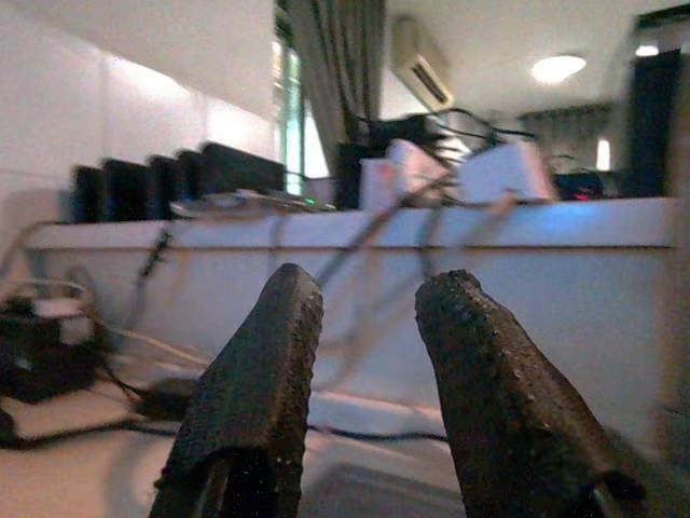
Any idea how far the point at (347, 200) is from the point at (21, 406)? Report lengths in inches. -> 18.6 in.
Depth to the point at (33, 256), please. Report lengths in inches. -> 28.7 in.
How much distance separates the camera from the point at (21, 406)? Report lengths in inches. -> 20.8 in.
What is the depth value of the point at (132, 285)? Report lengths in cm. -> 61.1 cm.
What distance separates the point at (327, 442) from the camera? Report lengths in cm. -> 42.9 cm.
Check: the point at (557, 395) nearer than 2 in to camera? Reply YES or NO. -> NO.
